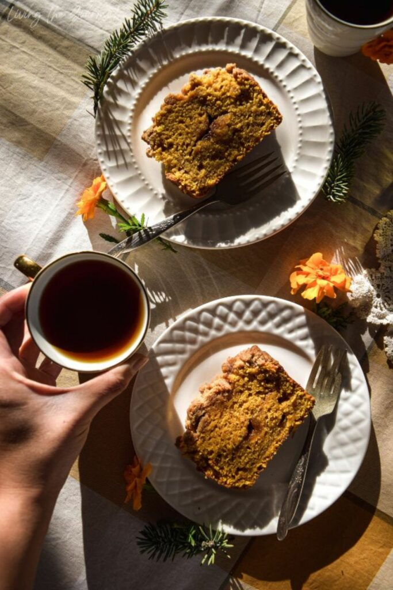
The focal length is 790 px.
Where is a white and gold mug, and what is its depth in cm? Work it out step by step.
Location: (94, 315)
Opposite edges: (14, 263), (140, 343)
Apparent size = √((140 - 14)² + (343 - 263)²) = 149 px
Actual size ≈ 12.1 cm
Distance from the camera = focal length · actual size / apparent size = 790 · 12.1 / 149 = 64.2 cm
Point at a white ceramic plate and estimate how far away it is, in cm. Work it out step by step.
Location: (201, 366)
Opposite edges: (174, 323), (323, 509)
Apparent size = √((323 - 174)² + (509 - 323)²) = 238 px
Actual size ≈ 20.8 cm
Distance from the camera = focal length · actual size / apparent size = 790 · 20.8 / 238 = 69.0 cm
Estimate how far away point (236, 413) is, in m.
0.683
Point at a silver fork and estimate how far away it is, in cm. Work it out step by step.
Location: (323, 407)
Opposite edges: (280, 540), (335, 348)
Apparent size = √((335 - 280)² + (540 - 348)²) = 200 px
Actual size ≈ 17.2 cm
Distance from the camera = focal length · actual size / apparent size = 790 · 17.2 / 200 = 67.9 cm
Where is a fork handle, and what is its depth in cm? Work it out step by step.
Location: (296, 484)
Opposite edges: (279, 540), (315, 418)
Apparent size = √((315 - 279)² + (540 - 418)²) = 127 px
Actual size ≈ 10.9 cm
Distance from the camera = focal length · actual size / apparent size = 790 · 10.9 / 127 = 67.8 cm
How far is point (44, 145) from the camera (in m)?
0.721
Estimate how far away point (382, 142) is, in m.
0.719
